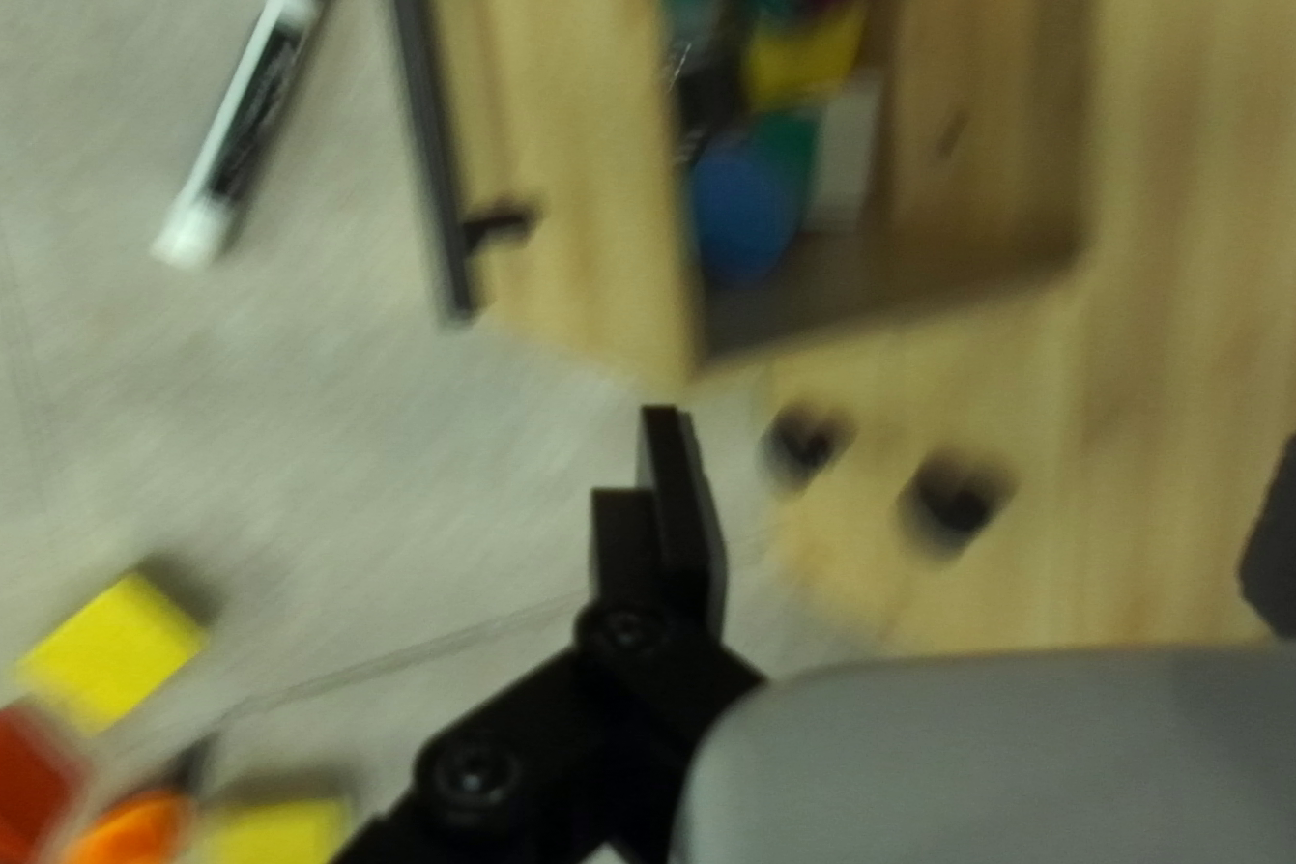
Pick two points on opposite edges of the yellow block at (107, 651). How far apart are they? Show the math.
Actual span ~ 3.7 cm
Edge pixels: (77, 614), (145, 697)
Span in pixels = sqrt((145 - 77)**2 + (697 - 614)**2) = 107 px
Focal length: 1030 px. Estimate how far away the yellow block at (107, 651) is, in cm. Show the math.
Depth = focal length * actual span / span in pixels = 1030 * 3.7 / 107 = 35.6 cm
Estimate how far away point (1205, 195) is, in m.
0.307
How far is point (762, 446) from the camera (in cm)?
47.1
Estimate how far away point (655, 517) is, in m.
0.126
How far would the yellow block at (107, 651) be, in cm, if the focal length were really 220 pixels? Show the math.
Depth = focal length * actual span / span in pixels = 220 * 3.7 / 107 = 7.6 cm
